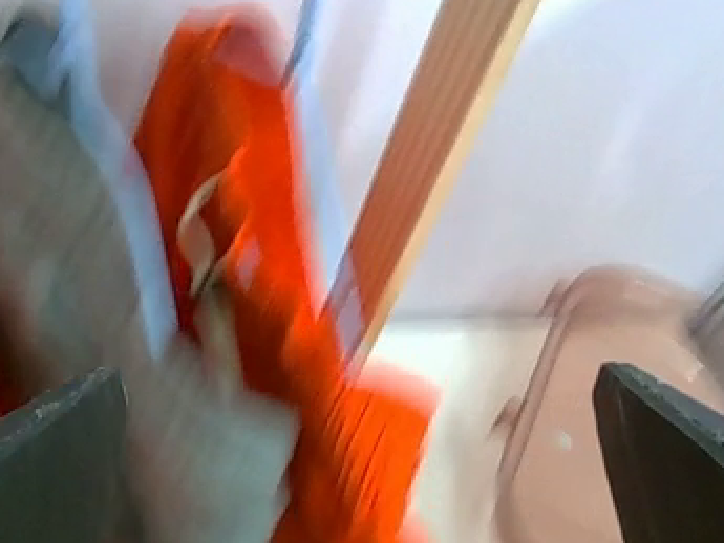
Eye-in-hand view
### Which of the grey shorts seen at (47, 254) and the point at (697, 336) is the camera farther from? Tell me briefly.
the point at (697, 336)

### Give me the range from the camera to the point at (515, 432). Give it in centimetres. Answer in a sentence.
It's 73.7 centimeters away.

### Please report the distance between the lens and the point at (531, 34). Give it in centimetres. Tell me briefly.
About 65.4 centimeters.

